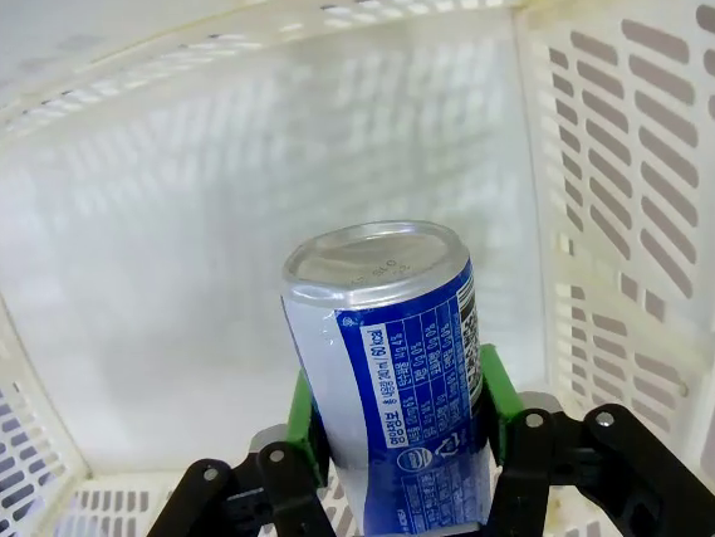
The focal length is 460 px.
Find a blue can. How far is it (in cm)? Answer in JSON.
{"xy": [391, 374], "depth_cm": 10.3}
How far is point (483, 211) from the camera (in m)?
0.22
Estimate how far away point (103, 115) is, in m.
0.19
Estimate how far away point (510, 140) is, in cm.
21.0
